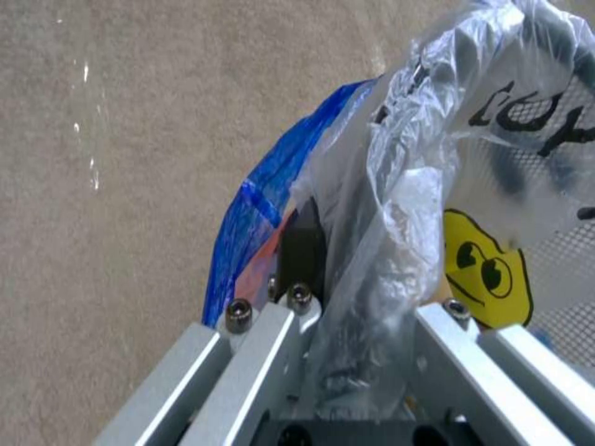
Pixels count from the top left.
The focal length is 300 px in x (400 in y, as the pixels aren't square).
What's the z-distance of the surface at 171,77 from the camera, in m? It's about 0.456m away.
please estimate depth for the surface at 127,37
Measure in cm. 44.5cm or so.
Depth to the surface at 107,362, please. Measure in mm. It's roughly 334mm from the lens.
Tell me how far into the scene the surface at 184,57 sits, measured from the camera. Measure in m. Approximately 0.473m.
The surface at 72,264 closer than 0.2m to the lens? no
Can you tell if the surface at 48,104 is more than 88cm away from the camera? no
